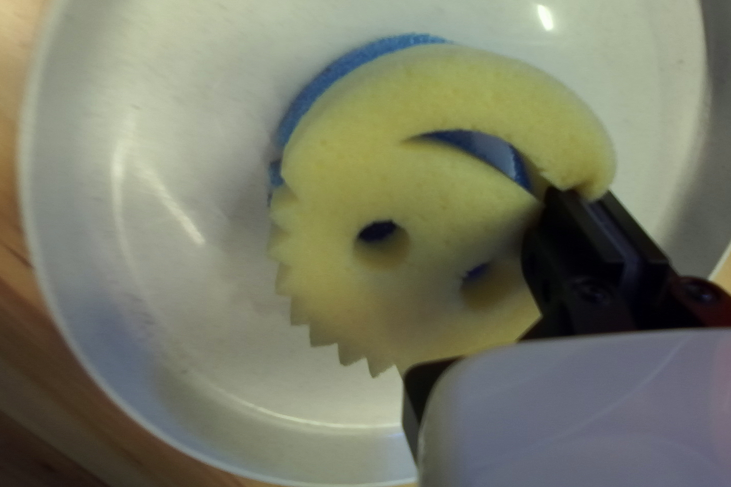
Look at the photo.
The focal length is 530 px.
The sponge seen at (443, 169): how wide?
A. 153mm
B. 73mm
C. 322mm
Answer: B
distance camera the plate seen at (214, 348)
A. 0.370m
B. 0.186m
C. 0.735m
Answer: B
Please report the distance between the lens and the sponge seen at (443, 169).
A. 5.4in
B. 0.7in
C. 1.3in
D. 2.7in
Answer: A
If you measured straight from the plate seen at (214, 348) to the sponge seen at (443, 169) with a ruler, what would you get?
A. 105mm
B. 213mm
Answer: A
